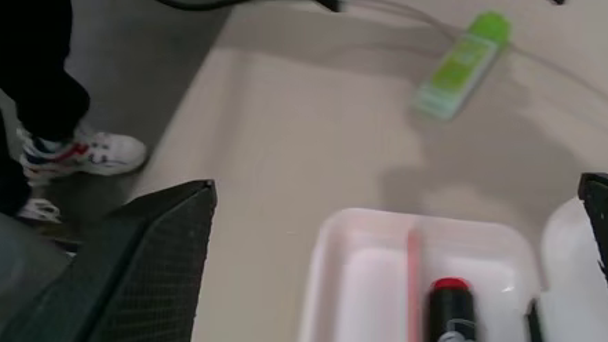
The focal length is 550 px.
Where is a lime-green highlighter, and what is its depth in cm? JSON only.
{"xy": [441, 95], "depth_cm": 31.4}
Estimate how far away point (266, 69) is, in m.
0.327
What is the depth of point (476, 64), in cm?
34.1
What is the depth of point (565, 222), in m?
0.219
